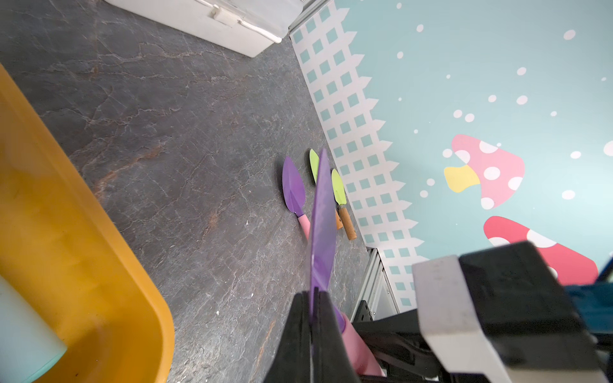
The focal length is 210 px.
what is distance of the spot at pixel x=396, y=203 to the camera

66.6cm

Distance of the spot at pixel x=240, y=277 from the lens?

29.4cm

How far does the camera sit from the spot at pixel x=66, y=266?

16.4cm

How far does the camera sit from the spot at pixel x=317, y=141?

58.5cm

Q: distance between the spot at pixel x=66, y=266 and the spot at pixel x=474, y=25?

74.8cm

